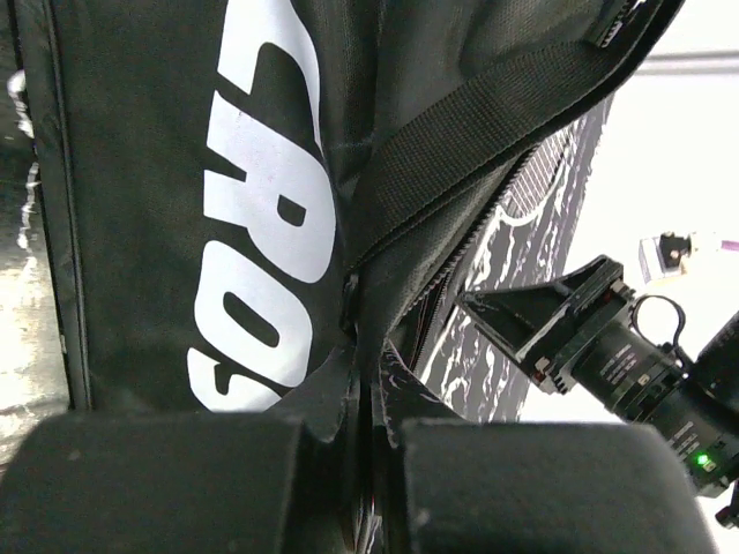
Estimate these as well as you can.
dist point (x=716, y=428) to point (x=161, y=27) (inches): 14.5
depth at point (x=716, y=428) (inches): 10.9
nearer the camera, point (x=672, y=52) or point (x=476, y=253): point (x=476, y=253)
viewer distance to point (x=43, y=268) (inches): 7.4
